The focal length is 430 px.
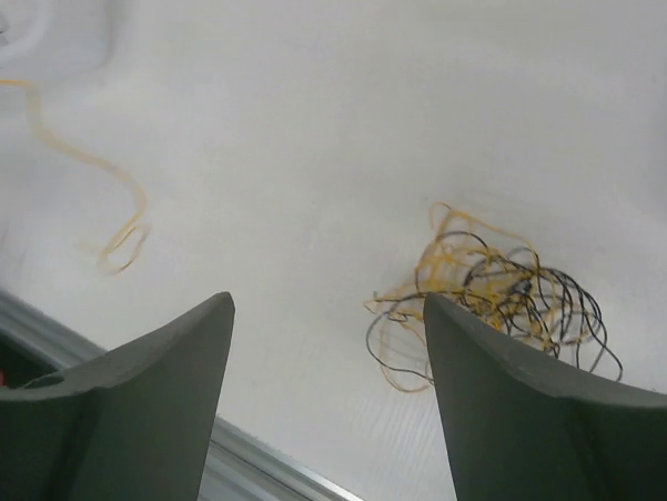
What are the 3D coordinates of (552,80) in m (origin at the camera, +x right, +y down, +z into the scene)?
(0.172, -0.133, 0.340)

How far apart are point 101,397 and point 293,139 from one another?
36.2 centimetres

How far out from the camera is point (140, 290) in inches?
17.77

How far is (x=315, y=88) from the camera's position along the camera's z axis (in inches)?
15.77

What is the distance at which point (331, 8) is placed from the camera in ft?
1.312

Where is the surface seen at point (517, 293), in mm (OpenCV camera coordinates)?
(145, 34, 340)

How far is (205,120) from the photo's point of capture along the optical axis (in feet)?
1.428

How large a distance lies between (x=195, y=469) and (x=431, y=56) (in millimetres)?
362

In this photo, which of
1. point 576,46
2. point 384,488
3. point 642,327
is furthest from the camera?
point 384,488

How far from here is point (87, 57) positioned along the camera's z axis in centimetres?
46.2

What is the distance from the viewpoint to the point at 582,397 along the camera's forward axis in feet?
0.211

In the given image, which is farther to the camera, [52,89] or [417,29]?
[52,89]

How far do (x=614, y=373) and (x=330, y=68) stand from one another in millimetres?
343

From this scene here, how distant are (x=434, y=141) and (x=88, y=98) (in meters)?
0.391

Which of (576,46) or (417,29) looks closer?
(576,46)

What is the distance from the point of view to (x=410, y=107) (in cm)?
37.3

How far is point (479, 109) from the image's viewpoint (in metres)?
0.356

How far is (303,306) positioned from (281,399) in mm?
90

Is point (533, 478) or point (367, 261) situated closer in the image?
point (533, 478)

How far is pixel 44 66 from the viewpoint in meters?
0.470

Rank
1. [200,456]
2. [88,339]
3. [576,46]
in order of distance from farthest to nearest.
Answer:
[88,339] > [576,46] > [200,456]

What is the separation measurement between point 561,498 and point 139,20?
1.815 feet

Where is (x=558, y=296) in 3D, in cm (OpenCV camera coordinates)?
(17.3, 3.5, 33.1)
